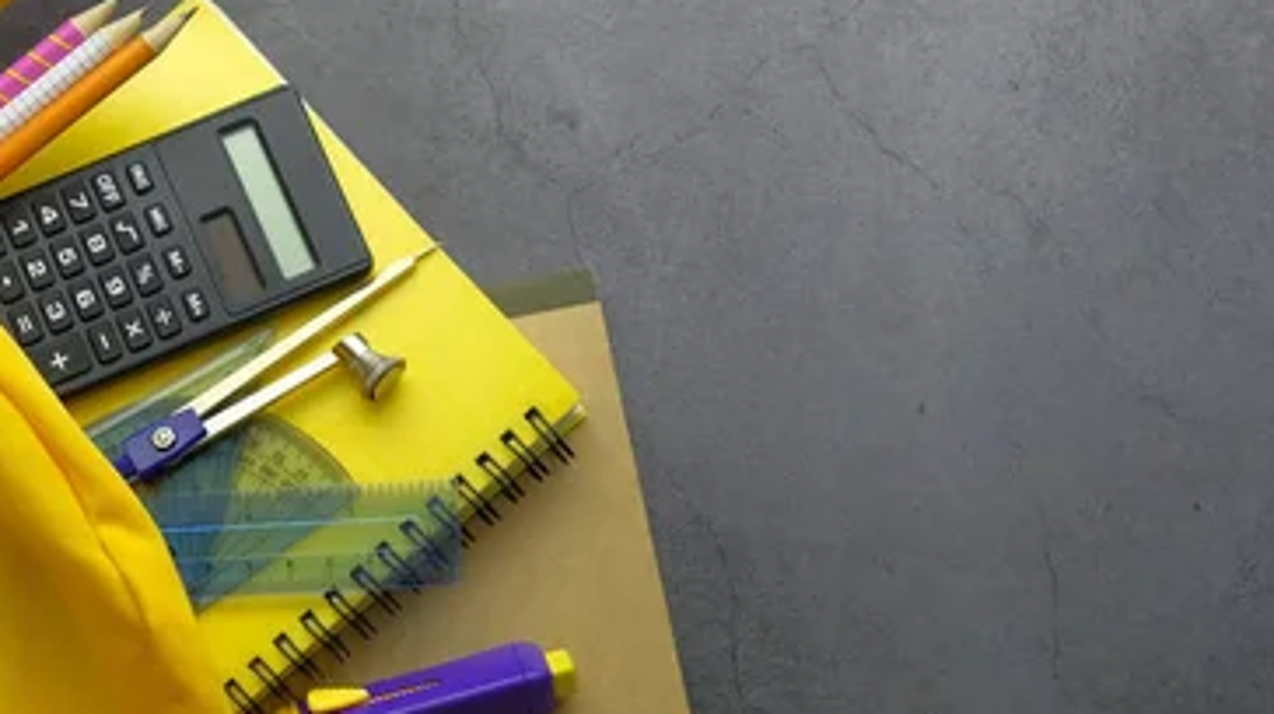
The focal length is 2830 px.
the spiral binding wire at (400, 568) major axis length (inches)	5
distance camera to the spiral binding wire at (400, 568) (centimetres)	93
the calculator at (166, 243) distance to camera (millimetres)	941
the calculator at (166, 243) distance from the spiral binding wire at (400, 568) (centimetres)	13
